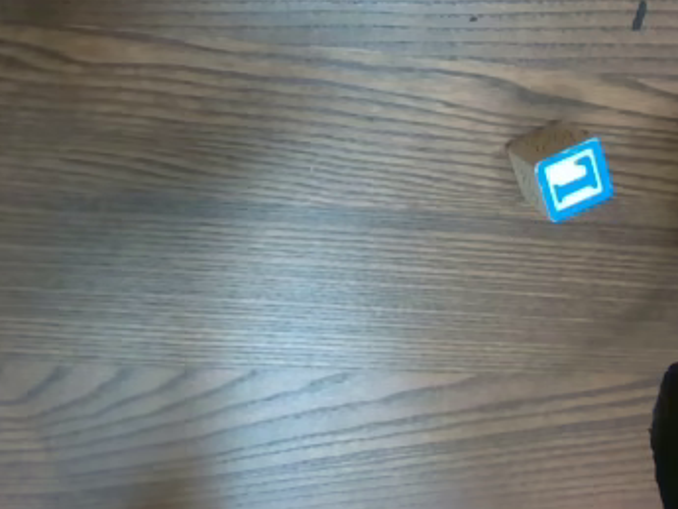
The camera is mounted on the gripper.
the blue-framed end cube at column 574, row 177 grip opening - 0.03 meters
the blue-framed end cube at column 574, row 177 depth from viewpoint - 0.28 meters
